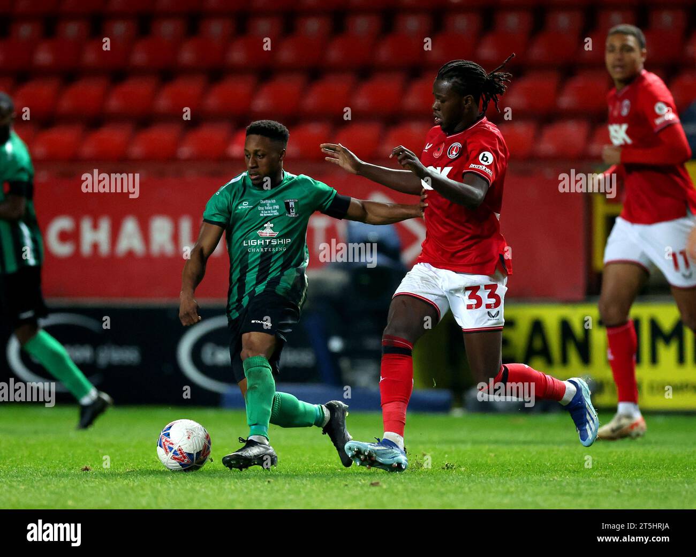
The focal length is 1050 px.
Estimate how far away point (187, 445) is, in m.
4.902
